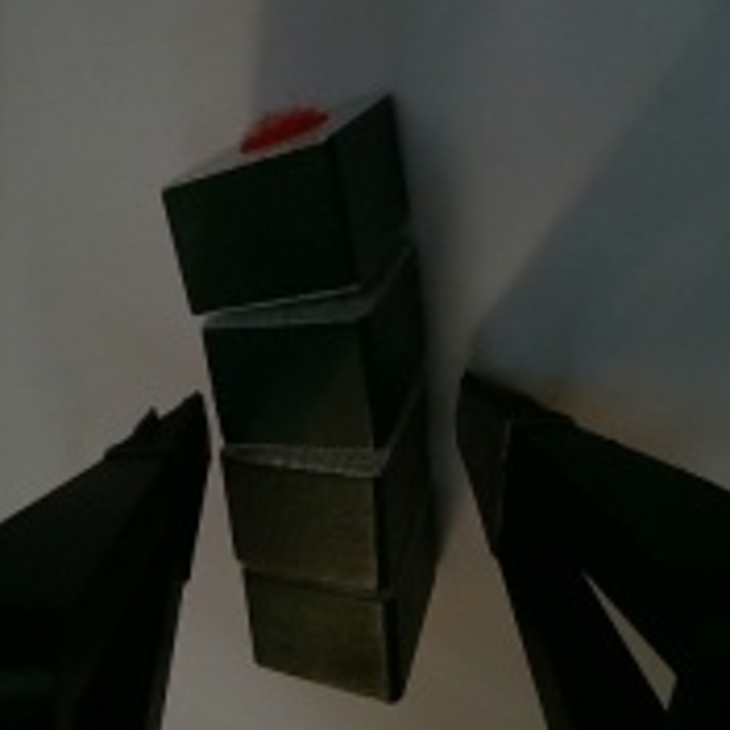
Query: Between the spot at (271, 416) and the roll @ (317, 400), how far is it in cm? Format: JSON
Result: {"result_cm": 1.0}
Query: depth of the roll @ (317, 400)
[cm] Format: JSON
Result: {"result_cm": 12.1}
Query: i need the depth for the spot at (383, 64)
[cm] Format: JSON
Result: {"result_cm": 13.3}
